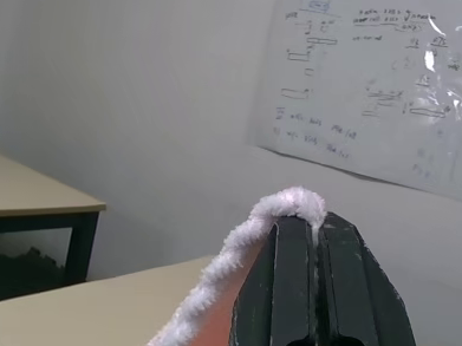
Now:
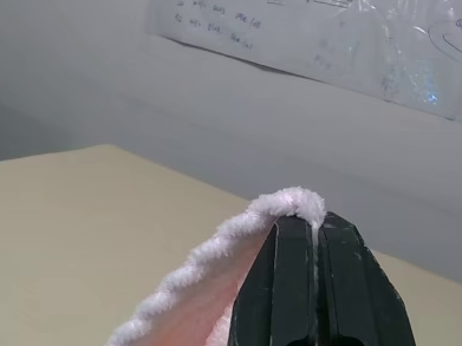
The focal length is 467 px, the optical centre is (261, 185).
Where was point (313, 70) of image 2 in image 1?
[412, 178]
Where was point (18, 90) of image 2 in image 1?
[127, 196]
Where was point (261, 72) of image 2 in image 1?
[358, 181]
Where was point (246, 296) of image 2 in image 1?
on the gripper
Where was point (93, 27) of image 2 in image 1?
[197, 140]
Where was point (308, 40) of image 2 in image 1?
[406, 149]
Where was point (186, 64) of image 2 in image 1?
[283, 173]
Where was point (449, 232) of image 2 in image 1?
out of view
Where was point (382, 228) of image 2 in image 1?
out of view
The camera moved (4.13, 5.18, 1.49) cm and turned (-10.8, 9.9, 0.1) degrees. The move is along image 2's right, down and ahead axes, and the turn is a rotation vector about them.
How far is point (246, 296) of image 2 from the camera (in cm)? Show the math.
Same point in image 1: it moves with the camera, so can't triangulate
Depth by eye ~ 9.3 cm
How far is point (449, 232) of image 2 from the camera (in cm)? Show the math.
Same point in image 1: out of view, so can't triangulate
Depth by eye ~ 116.7 cm
